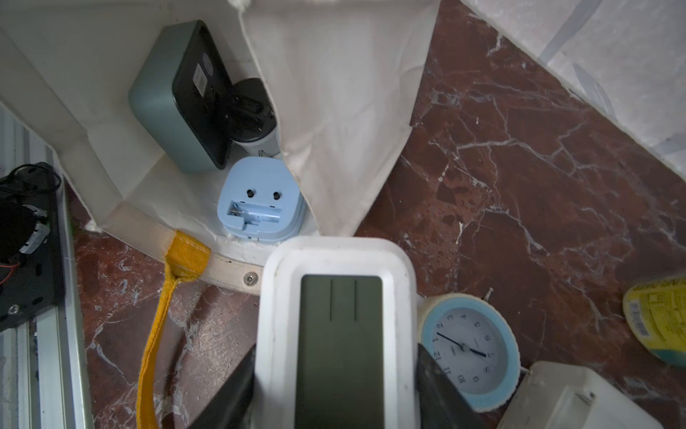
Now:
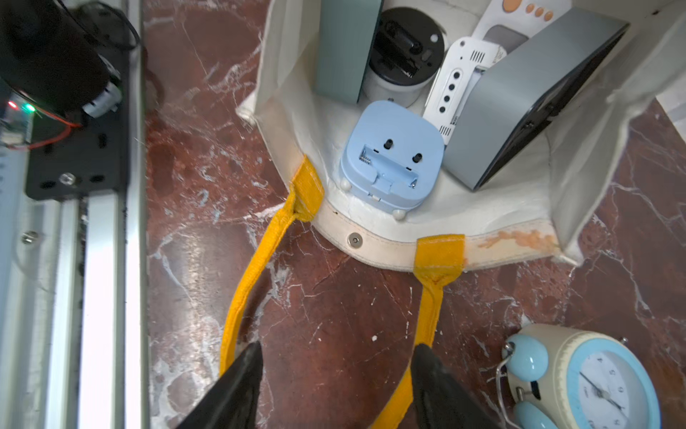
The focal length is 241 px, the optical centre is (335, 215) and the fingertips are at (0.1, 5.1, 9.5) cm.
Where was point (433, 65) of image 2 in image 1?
[273, 115]
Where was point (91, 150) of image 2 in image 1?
[31, 280]
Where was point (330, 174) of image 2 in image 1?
[218, 231]
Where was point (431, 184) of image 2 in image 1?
[292, 213]
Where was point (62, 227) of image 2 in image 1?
[18, 348]
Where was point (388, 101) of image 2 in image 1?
[251, 156]
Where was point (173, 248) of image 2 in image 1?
[104, 336]
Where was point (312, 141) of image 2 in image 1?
[184, 215]
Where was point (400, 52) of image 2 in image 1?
[248, 116]
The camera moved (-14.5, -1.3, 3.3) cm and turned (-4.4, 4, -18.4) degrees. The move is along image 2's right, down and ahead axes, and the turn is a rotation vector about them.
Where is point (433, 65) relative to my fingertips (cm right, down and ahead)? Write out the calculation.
Match in image 1: (273, 115)
Lens distortion: small
Corrected for the turn = (273, 115) rotated by (4.4, -4, 18.4) degrees = (292, 73)
Disparity in x = 292 - 433 = -141 px
Pixels from centre = 292 - 335 = -43 px
Depth = (focal length * move right - pixels from centre * move ahead) / disparity = (241 * (-14.5) - (-43) * 3.3) / (-141) = (-3494.5 - (-141.9)) / (-141) = -3352.6 / (-141) = 23.8 cm
Right of the camera: about 9.8 cm
Down from the camera: about -13.9 cm
From the fingertips = (right, down, depth) - fingertips = (9.8, -13.9, 23.8) - (0.1, 5.1, 9.5) = (9.7, -19.0, 14.3) cm
Would the fingertips close on that exact spot? no
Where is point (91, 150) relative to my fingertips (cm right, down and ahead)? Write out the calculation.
Match in image 1: (31, 280)
Lens distortion: small
Corrected for the turn = (31, 280) rotated by (4.4, -4, 18.4) degrees = (-19, 155)
Disparity in x = -19 - 91 = -110 px
Pixels from centre = -19 - 335 = -354 px
Depth = (focal length * move right - pixels from centre * move ahead) / disparity = (241 * (-14.5) - (-354) * 3.3) / (-110) = (-3494.5 - (-1168.2)) / (-110) = -2326.3 / (-110) = 21.1 cm
Right of the camera: about -21.4 cm
Down from the camera: about -5.4 cm
From the fingertips = (right, down, depth) - fingertips = (-21.4, -5.4, 21.1) - (0.1, 5.1, 9.5) = (-21.5, -10.5, 11.6) cm
Would the fingertips close on that exact spot? no
